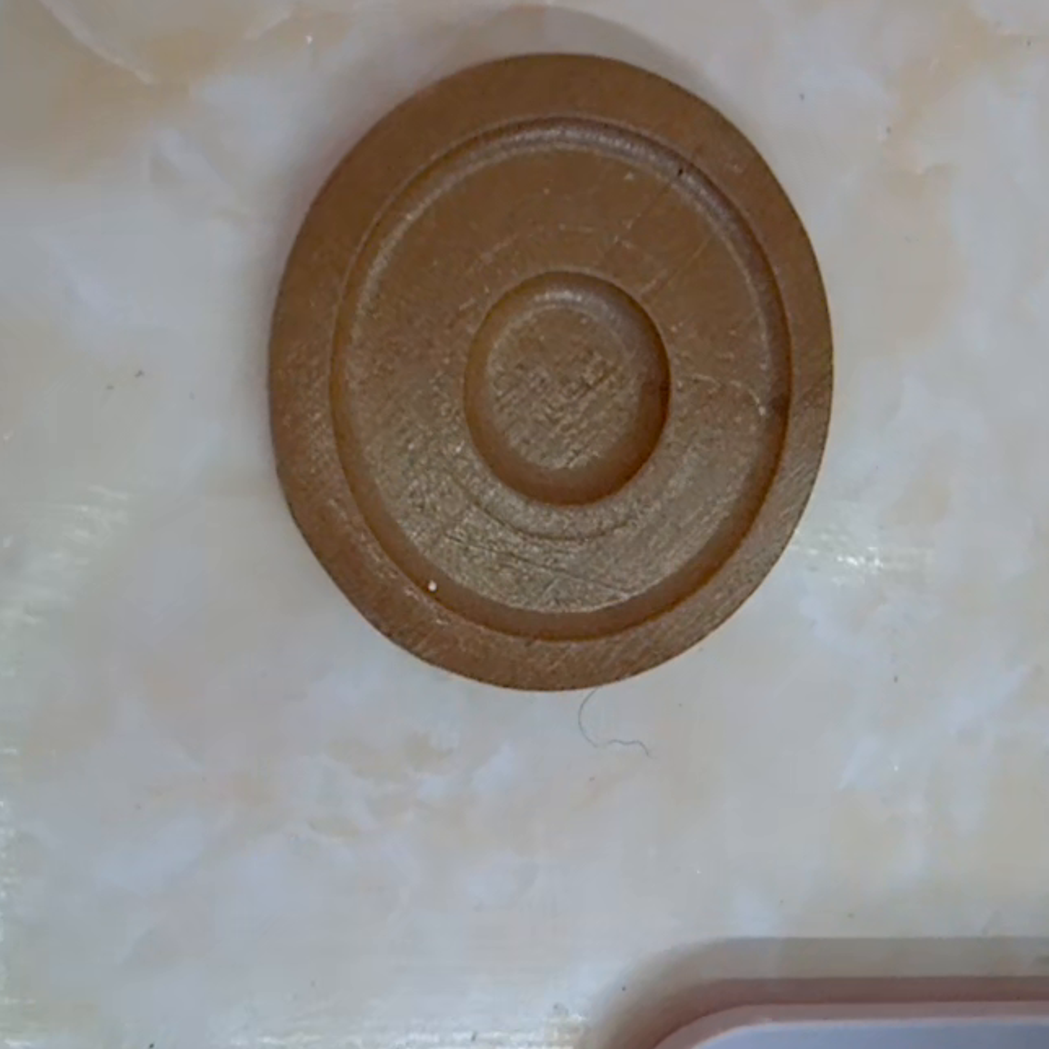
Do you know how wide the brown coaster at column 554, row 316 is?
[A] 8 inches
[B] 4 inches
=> B
